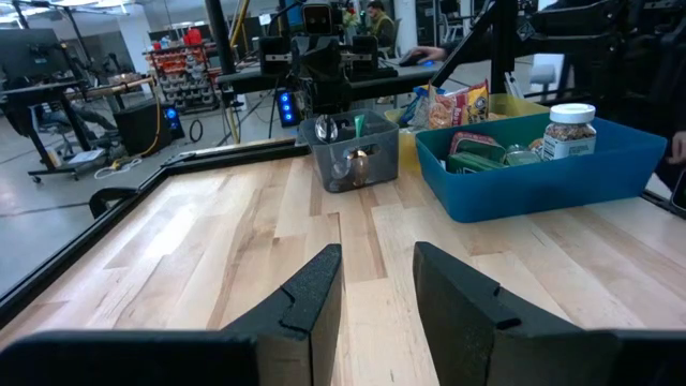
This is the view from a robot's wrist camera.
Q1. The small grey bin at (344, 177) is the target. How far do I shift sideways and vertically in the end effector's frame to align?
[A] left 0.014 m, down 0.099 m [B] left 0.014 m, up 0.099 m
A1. A

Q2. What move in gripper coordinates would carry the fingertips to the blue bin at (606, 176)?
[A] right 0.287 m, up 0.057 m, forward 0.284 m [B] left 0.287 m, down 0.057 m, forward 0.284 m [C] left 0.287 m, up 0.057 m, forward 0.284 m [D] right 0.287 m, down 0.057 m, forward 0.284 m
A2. D

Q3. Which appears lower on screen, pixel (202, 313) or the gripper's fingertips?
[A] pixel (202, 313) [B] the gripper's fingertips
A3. A

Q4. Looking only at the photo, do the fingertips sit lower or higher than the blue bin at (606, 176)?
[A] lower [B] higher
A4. A

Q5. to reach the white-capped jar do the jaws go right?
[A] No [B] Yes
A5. B

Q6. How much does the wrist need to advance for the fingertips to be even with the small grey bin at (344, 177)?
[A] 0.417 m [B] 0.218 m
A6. A

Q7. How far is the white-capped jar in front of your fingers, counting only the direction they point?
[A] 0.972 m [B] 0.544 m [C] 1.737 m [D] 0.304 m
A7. D

